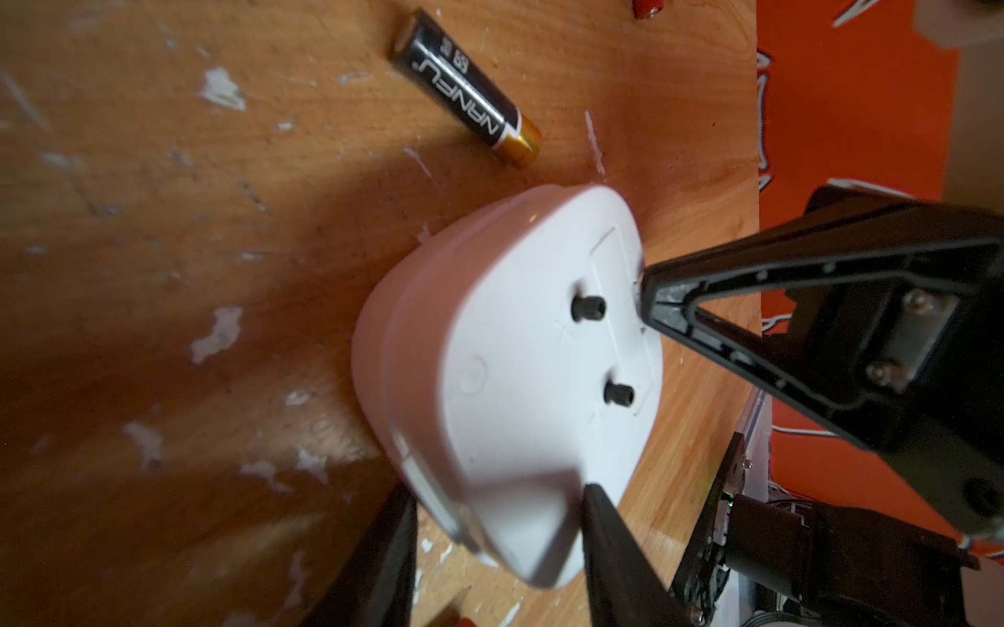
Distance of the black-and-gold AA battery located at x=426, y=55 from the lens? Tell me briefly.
It's roughly 3.4 inches from the lens.

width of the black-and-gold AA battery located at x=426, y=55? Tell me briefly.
It's about 0.5 inches across.

